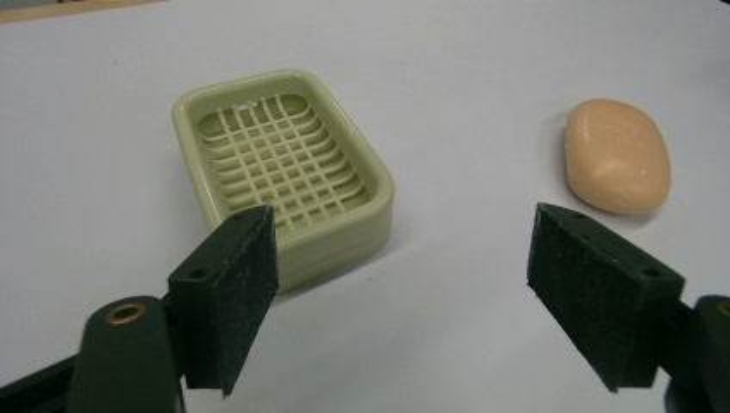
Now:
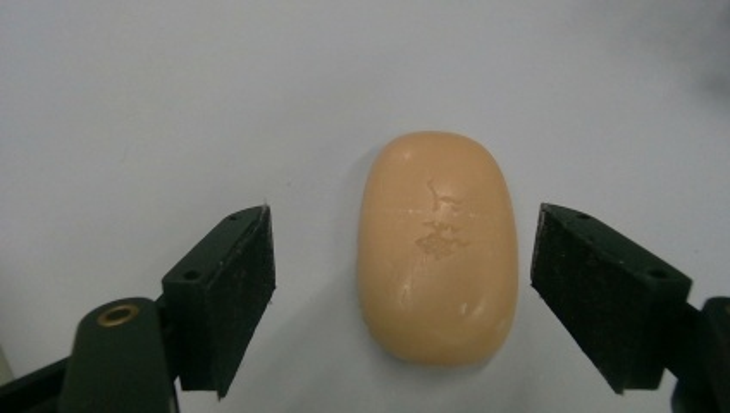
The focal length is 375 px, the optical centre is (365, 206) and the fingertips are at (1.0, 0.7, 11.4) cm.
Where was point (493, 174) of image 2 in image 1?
[652, 124]
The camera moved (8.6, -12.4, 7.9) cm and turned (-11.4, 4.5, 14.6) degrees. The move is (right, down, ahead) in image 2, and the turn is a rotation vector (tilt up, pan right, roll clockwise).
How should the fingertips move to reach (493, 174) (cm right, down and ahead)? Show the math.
Match in image 1: (652, 124)
Lens distortion: small
With the camera's turn undone = (652, 124) rotated by (11.4, -4.5, -14.6) degrees = (590, -22)
Parallax in y = -22 - 174 = -196 px
Pixels from centre = -22 - 206 = -228 px
Depth = (focal length * move down - pixels from centre * move ahead) / parallax = (375 * (-12.4) - (-228) * 7.9) / (-196) = (-4650 - (-1801.2)) / (-196) = -2848.8 / (-196) = 14.5 cm
Right of the camera = (x - centre x) * depth / focal length = (493 - 365) * 14.5 / 375 = 4.9 cm
Down from the camera = (y - centre y) * depth / focal length = (174 - 206) * 14.5 / 375 = -1.2 cm
Offset = (right, down, depth) - fingertips = (4.9, -1.2, 14.5) - (1.0, 0.7, 11.4) = (3.9, -1.9, 3.1) cm
Between the fingers? no
